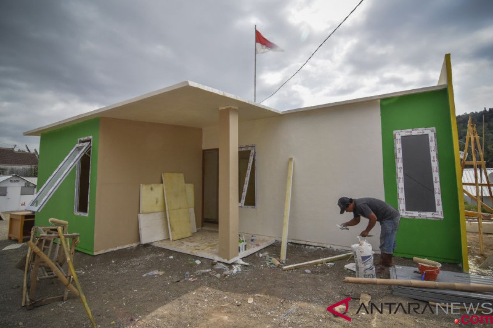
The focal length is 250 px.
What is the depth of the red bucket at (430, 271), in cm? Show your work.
Endpoints: (417, 268), (440, 268)
Actual size: about 29.6 cm
Size in the image = 440 - 417 = 23 px
Distance = focal length * actual size / size in the image = 250 * 29.6 / 23 = 321.7 cm
